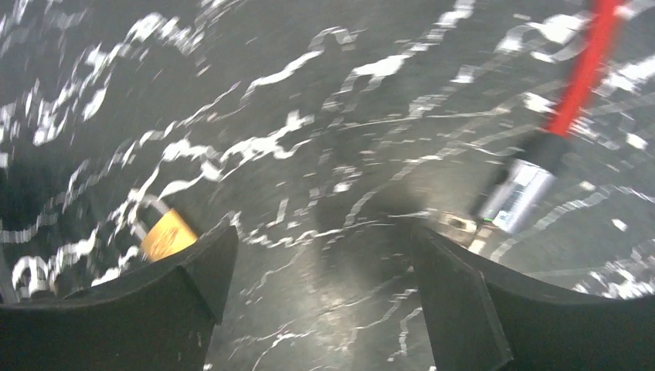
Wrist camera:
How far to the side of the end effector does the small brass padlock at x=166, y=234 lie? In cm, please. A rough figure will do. For the small brass padlock at x=166, y=234: 11cm left.
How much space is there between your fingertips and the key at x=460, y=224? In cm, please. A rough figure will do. My estimate: 10cm.
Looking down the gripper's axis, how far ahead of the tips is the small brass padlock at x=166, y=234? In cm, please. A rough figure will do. About 5cm.
